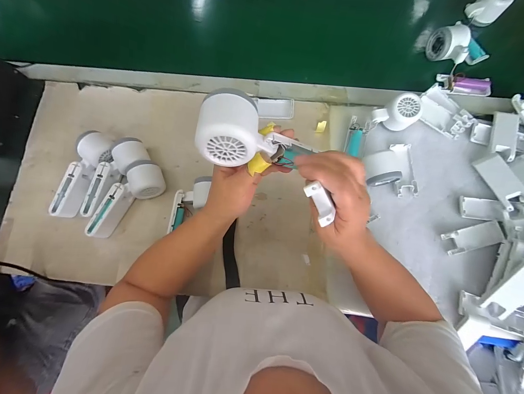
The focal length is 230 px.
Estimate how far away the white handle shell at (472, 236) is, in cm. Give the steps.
Edges: (447, 251), (504, 236)
Actual span: about 10.5 cm
Span in pixels = sqrt((504 - 447)^2 + (251 - 236)^2) = 59 px
Depth = focal length * actual span / span in pixels = 230 * 10.5 / 59 = 40.9 cm
